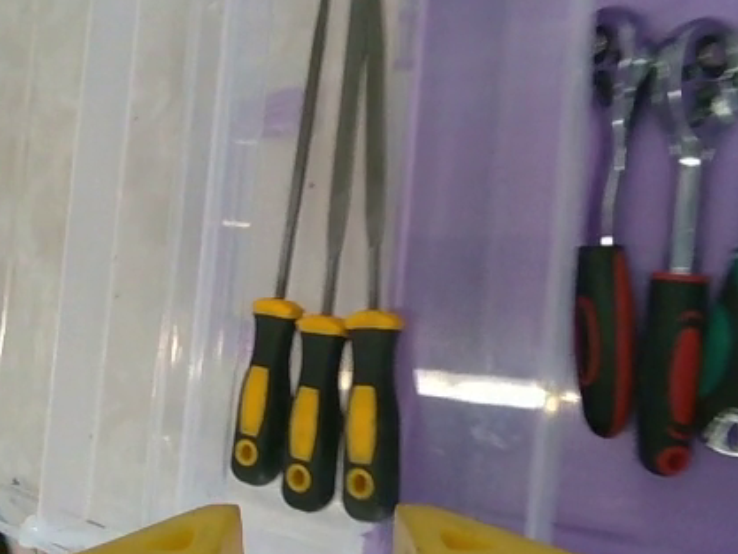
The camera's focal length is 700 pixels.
estimated depth of the spot at (507, 544): 7.9 centimeters
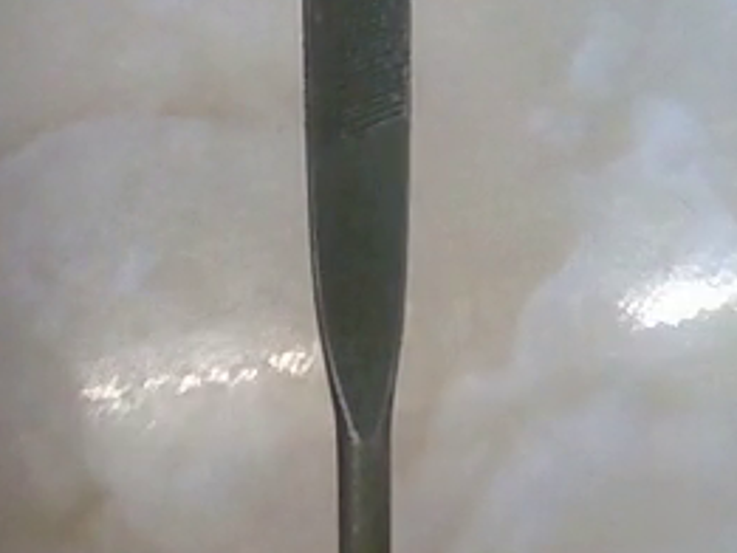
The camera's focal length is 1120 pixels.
estimated depth of the spot at (574, 483): 13.5 centimeters
